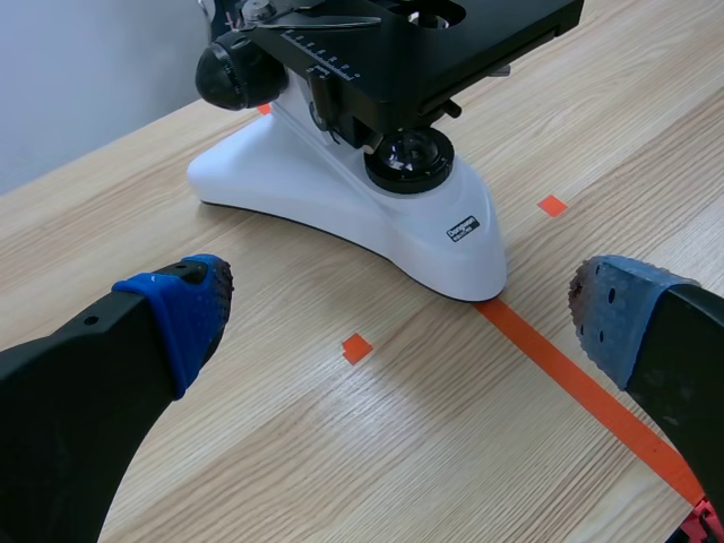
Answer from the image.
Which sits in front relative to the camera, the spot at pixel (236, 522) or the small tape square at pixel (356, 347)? the spot at pixel (236, 522)
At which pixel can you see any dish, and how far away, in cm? not in frame
